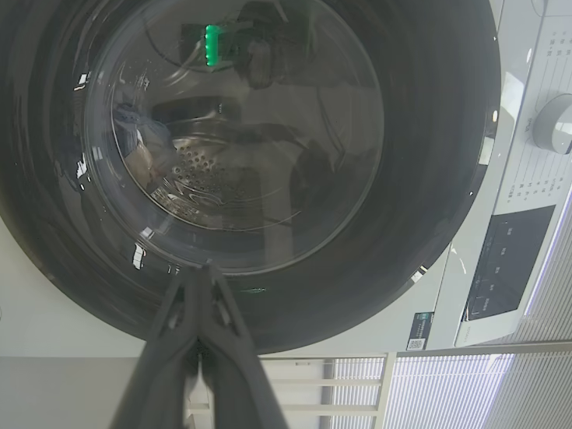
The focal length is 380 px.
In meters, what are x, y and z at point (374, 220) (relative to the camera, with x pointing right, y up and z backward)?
(0.090, -0.008, -0.416)

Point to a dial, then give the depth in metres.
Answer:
(564, 123), 0.418 metres

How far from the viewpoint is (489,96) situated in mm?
354

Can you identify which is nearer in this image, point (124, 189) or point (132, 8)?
point (132, 8)

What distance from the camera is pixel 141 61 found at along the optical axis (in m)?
0.349

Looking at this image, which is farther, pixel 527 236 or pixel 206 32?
pixel 527 236

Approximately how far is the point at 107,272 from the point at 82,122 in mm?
165

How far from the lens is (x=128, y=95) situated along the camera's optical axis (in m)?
0.361

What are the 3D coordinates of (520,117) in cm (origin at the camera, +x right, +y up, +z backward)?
(22.6, 9.4, -41.9)

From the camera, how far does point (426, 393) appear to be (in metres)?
0.857

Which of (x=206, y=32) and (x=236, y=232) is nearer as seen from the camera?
(x=206, y=32)

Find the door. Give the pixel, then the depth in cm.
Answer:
(23, 170), 34.5 cm

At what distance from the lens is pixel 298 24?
1.158 feet

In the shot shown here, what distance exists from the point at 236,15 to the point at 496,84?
22.8 cm

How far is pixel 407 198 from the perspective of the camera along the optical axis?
0.402 m

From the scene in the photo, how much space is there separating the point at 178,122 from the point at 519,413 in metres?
0.955

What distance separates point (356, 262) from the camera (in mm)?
430

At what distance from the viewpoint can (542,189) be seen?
0.465 metres

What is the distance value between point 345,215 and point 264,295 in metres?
0.127
